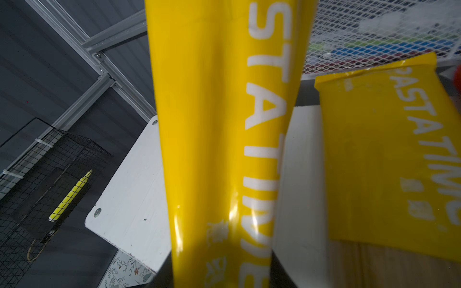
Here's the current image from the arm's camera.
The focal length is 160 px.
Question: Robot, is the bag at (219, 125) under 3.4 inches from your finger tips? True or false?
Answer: true

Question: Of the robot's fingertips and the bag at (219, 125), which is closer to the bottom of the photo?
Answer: the robot's fingertips

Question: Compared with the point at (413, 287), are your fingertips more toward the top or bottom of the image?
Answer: top

